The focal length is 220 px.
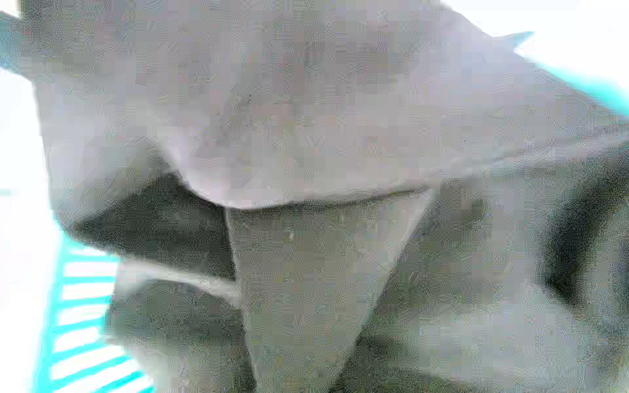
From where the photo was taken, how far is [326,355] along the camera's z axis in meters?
0.061

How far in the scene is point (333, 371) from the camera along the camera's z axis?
0.060 meters

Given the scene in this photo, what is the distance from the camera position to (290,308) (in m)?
0.062

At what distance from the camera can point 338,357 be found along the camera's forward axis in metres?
0.062

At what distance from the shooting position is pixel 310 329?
0.062 metres

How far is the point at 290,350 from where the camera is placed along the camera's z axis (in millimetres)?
61

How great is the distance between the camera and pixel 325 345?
61mm

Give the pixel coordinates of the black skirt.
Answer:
[272, 102]

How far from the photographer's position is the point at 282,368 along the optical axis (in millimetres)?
59
